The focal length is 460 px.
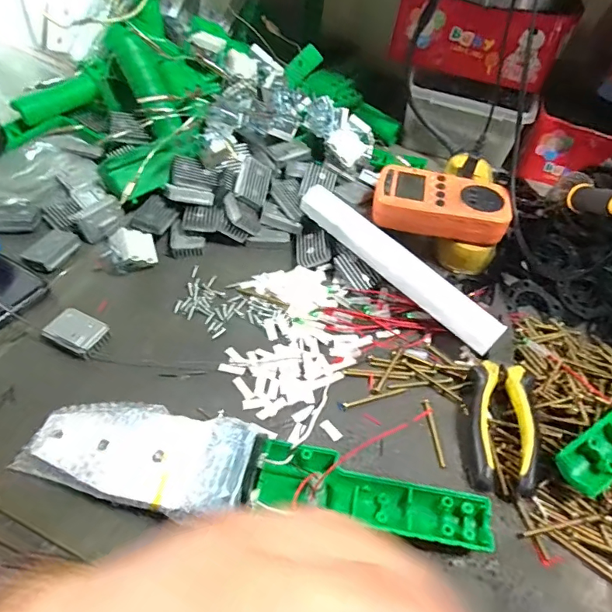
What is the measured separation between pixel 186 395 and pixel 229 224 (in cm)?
18.5

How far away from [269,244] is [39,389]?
0.811 ft

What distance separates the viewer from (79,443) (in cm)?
31.0

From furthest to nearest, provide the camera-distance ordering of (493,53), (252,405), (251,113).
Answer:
(493,53)
(251,113)
(252,405)

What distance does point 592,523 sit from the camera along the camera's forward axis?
1.028ft

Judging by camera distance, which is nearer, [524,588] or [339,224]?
[524,588]

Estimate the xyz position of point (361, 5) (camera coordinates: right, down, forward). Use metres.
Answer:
(0.086, -0.466, 0.706)

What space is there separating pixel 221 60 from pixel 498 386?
0.47 metres

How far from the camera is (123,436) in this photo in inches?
12.29

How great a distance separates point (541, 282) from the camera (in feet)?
1.50

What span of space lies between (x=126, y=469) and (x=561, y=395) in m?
0.33

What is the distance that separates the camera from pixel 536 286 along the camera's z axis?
447mm

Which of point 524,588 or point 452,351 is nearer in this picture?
point 524,588

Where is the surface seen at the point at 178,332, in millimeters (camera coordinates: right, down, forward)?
(-112, 23, 400)

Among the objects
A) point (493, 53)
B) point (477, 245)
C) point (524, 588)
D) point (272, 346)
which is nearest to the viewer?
point (524, 588)

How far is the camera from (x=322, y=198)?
0.46 m

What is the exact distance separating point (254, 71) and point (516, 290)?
38.2 centimetres

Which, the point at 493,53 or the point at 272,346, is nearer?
the point at 272,346

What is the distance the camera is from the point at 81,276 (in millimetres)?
421

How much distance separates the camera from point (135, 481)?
29.4 centimetres

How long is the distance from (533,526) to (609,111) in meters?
0.62

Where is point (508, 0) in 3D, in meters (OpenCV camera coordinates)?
(0.250, -0.378, 0.564)

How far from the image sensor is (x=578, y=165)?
57.1cm
